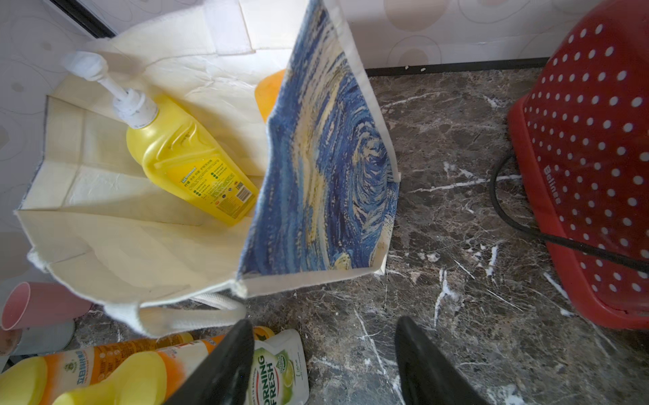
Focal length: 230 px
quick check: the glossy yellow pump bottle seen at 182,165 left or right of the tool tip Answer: Left.
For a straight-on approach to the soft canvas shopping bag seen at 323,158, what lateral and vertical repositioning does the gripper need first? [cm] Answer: 0.1 centimetres to the left; 4.9 centimetres up.
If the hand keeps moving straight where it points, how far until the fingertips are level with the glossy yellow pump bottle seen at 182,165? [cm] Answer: 21.2 centimetres.
